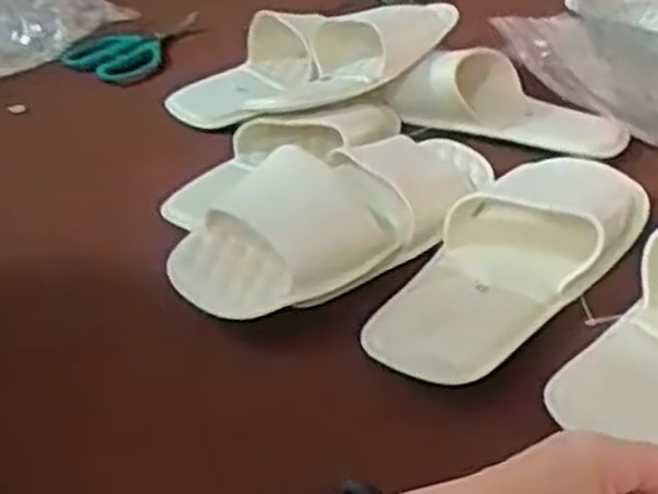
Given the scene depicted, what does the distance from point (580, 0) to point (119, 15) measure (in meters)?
0.508

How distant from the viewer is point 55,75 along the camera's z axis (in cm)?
90.5

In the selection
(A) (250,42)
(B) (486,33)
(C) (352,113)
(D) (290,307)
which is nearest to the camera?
(D) (290,307)

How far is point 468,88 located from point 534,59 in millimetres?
83

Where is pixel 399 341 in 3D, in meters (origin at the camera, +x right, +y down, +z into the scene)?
(0.043, 0.058, 0.559)

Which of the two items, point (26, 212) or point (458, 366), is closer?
point (458, 366)

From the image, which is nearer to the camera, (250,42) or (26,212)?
(26,212)

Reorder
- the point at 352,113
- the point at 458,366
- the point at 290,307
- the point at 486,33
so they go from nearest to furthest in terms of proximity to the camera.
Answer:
the point at 458,366 → the point at 290,307 → the point at 352,113 → the point at 486,33

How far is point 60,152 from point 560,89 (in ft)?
1.491

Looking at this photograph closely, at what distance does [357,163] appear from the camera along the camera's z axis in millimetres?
708

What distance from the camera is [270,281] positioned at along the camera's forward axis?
0.609 metres

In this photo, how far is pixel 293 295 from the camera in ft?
1.982

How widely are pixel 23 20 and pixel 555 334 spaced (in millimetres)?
681

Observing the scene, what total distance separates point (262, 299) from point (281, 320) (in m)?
0.020

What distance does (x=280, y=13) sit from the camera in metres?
0.943

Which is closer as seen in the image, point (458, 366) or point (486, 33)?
point (458, 366)

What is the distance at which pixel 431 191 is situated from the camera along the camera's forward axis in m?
0.695

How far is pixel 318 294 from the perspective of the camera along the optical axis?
0.621 m

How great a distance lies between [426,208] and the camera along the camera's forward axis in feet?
2.222

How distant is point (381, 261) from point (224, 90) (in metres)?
0.316

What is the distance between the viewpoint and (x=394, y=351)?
0.560m

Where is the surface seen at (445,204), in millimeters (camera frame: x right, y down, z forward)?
(87, -31, 680)

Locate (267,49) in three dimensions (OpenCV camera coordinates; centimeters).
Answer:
(-6.4, -20.7, 97.8)
